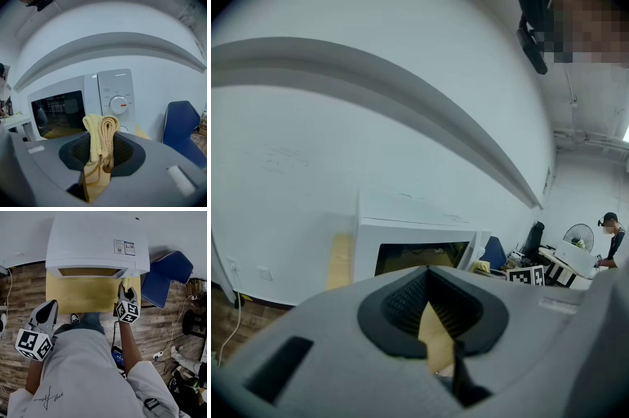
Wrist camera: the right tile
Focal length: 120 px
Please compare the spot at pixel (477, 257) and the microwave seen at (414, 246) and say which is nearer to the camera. The microwave seen at (414, 246).
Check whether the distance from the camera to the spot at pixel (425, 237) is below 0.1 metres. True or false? False.
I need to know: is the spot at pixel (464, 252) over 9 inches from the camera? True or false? True.
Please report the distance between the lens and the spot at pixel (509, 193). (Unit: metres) Roughly 1.257 metres.
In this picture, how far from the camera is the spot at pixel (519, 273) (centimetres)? Roughly 21.8 centimetres.
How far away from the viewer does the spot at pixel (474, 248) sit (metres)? Roughly 0.356 metres.
